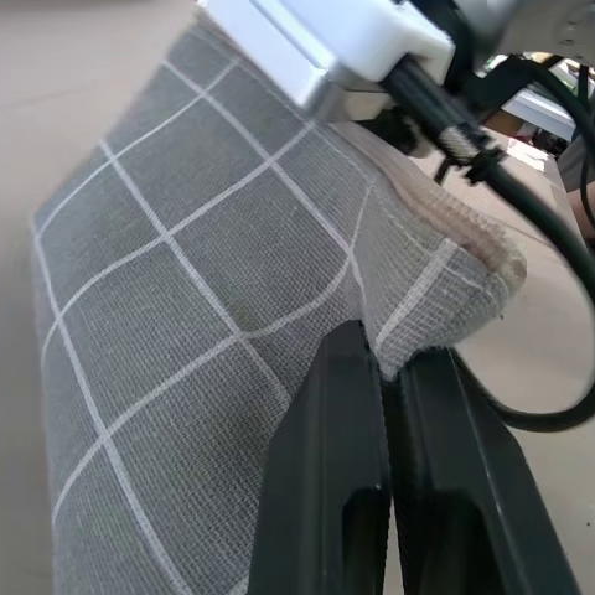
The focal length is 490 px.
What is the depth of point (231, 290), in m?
0.116
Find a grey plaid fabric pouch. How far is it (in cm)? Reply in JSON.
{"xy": [227, 228], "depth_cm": 12.5}
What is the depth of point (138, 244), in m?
0.134
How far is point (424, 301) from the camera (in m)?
0.073
